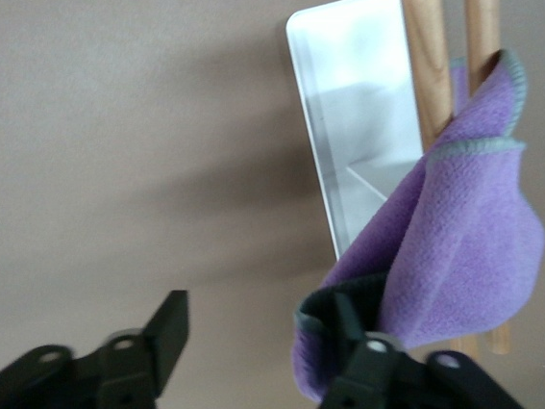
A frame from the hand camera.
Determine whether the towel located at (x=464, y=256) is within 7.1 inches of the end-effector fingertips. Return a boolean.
True
